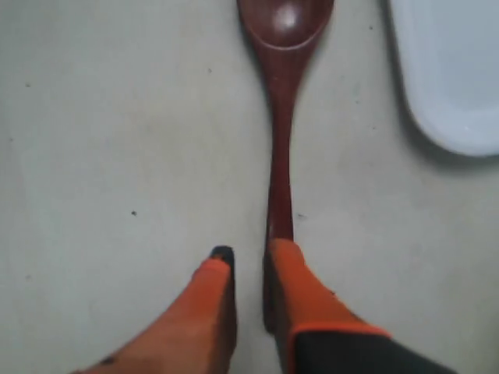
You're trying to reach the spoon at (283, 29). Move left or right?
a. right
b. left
a
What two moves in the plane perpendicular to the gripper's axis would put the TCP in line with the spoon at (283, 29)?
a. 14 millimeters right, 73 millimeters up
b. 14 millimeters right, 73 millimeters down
a
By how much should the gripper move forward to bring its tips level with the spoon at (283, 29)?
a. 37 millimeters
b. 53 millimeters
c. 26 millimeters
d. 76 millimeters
d
